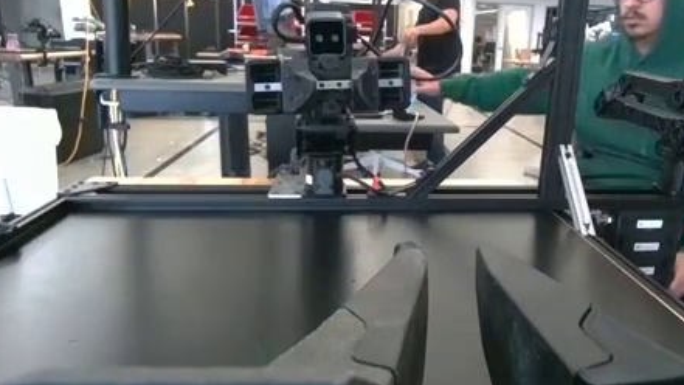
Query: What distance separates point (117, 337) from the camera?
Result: Close to 17.9 inches.
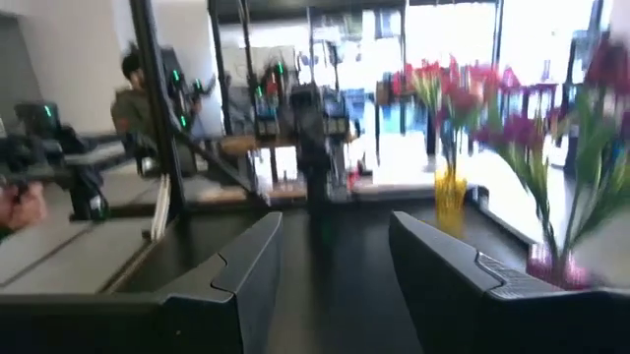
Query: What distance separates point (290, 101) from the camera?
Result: Close to 24.5 inches.
